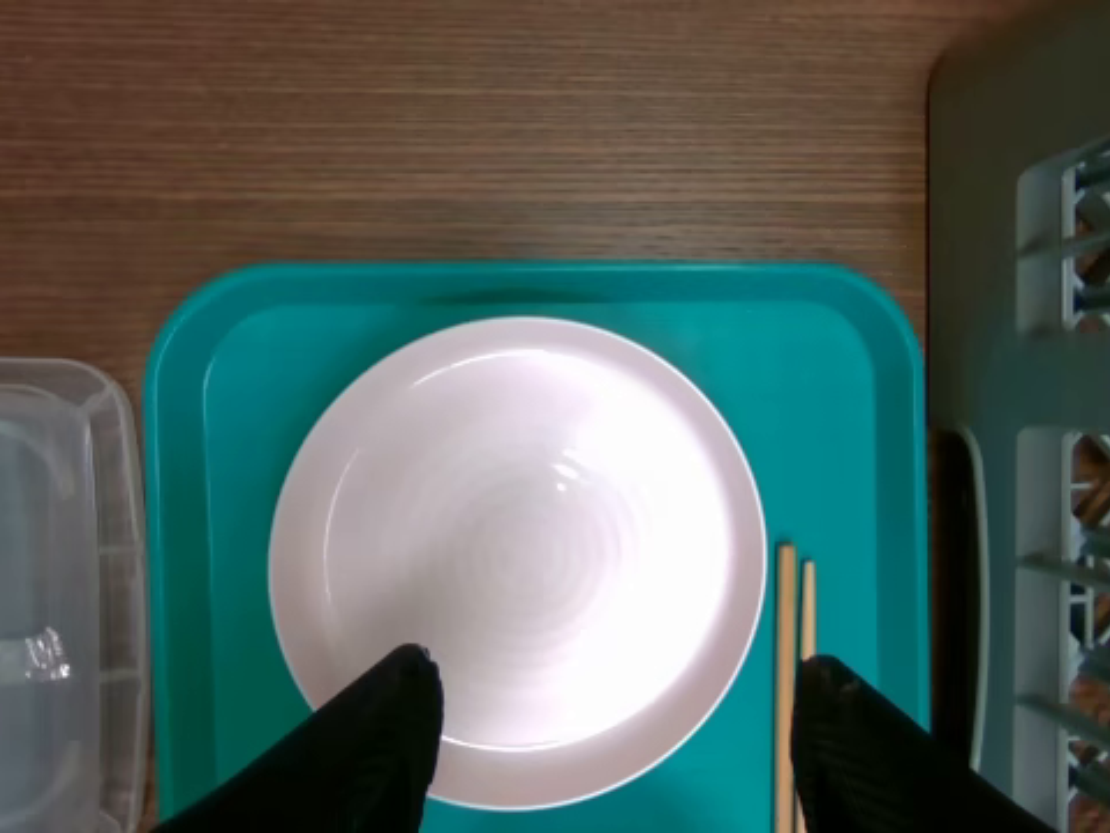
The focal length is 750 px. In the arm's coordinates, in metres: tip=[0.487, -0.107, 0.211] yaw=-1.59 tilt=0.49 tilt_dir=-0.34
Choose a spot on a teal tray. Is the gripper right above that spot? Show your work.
Teal tray: pixel (789, 338)
Going straight down, the gripper lands at: (527, 507)
Gap right in the picture ≈ 0.109 m
Gap up in the picture ≈ 0.070 m
Picture right, in the arm's axes = (cos(yaw), sin(yaw)) = (cos(-1.59), sin(-1.59)) = (-0.019, -1.000)
Picture up, in the arm's axes = (-sin(yaw), cos(yaw)) = (1.000, -0.019)
Move = gap right × picture right + gap up × picture up = 0.109 × (-0.019, -1.000) + 0.070 × (1.000, -0.019) = (0.068, -0.110) m
Target = tip + move = (0.487, -0.107) + (0.068, -0.110) = (0.555, -0.217) m
Distance to move = √(0.068² + (-0.110)²) = 0.129 m
Lined up (within 0.02 m)? 0.129 ≥ 0.02, so no
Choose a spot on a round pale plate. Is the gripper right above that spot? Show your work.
Round pale plate: pixel (516, 521)
Going straight down, the gripper lands at: (527, 507)
Gap right in the picture ≈ -0.004 m
Gap up in the picture ≈ -0.005 m
Picture right, in the arm's axes = (cos(yaw), sin(yaw)) = (cos(-1.59), sin(-1.59)) = (-0.019, -1.000)
Picture up, in the arm's axes = (-sin(yaw), cos(yaw)) = (1.000, -0.019)
Move = gap right × picture right + gap up × picture up = -0.004 × (-0.019, -1.000) + (-0.005) × (1.000, -0.019) = (-0.005, 0.004) m
Target = tip + move = (0.487, -0.107) + (-0.005, 0.004) = (0.482, -0.103) m
Distance to move = √((-0.005)² + 0.004²) = 0.006 m
Lined up (within 0.02 m)? 0.006 < 0.02, so yes
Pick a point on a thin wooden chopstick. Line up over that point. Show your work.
Thin wooden chopstick: pixel (810, 565)
Going straight down, the gripper lands at: (527, 507)
Gap right in the picture ≈ 0.119 m
Gap up in the picture ≈ -0.025 m
Picture right, in the arm's axes = (cos(yaw), sin(yaw)) = (cos(-1.59), sin(-1.59)) = (-0.019, -1.000)
Picture up, in the arm's axes = (-sin(yaw), cos(yaw)) = (1.000, -0.019)
Move = gap right × picture right + gap up × picture up = 0.119 × (-0.019, -1.000) + (-0.025) × (1.000, -0.019) = (-0.027, -0.119) m
Target = tip + move = (0.487, -0.107) + (-0.027, -0.119) = (0.460, -0.226) m
Distance to move = √((-0.027)² + (-0.119)²) = 0.122 m
Lined up already (within 0.02 m)? 0.122 ≥ 0.02, so no
